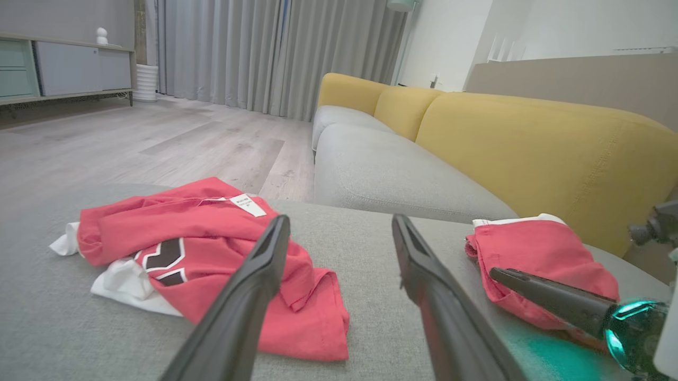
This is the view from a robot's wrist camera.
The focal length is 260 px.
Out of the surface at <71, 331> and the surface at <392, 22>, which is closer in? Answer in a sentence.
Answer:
Pretty sure it's the surface at <71, 331>.
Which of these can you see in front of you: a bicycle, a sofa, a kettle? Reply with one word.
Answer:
Sofa
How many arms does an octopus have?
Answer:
An octopus has eight arms.
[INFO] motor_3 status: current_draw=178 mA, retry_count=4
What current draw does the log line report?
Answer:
The log line reports a current draw of 178 mA.
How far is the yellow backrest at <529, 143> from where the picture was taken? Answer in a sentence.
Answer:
It's about 81 centimetres away.
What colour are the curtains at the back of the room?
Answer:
Grey
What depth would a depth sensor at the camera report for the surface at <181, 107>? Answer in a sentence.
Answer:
Its depth is about 277 centimetres.
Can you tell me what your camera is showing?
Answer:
Two red pieces of fabric lie on a grey sofa in a living room, with my gripper's dark fingers in front and another gripper at the right.
